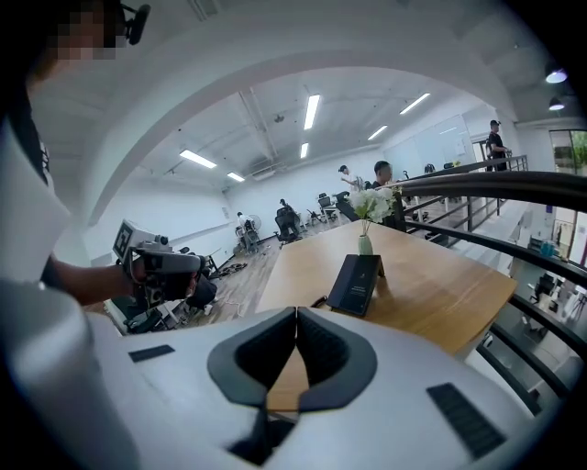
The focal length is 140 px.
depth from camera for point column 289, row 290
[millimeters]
The depth is 572 millimeters.

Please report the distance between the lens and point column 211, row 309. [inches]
Somewhere near 77.6 inches.

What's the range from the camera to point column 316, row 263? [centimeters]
Depth: 72.3 centimeters.

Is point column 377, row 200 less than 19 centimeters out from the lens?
Nope.

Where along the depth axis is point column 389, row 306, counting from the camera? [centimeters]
About 31.2 centimeters.

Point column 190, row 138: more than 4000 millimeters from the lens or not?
Nope.

